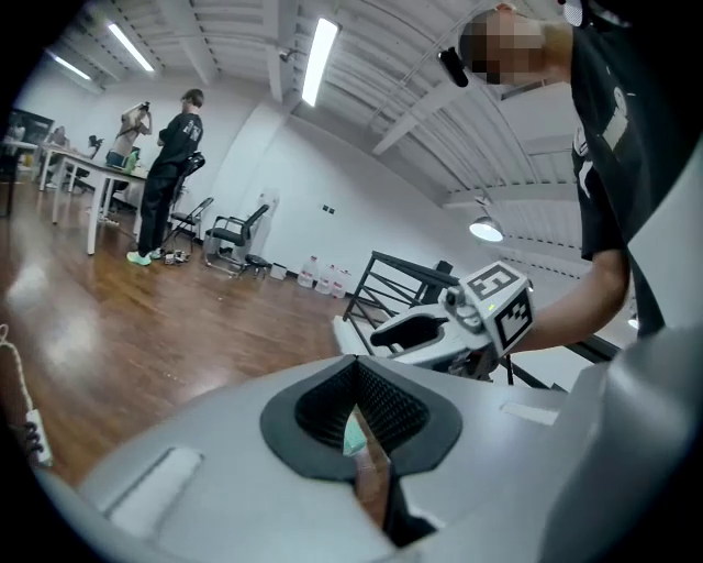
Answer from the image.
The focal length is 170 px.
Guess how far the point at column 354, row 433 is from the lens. 2.4 feet
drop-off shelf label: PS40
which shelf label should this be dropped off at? shelf PS40
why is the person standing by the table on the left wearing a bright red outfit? they're not, their outfit is black.
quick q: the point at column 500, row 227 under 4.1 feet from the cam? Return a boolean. False
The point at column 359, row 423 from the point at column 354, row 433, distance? 0.3 feet
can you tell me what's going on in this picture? it's a fisheye view from a gripper in a big white room with a wooden floor, with a person in a dark t-shirt close by on the right and other people around tables in the background.
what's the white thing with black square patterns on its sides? it's a cube with printed fiducial markers, attached to a handheld gripper device.
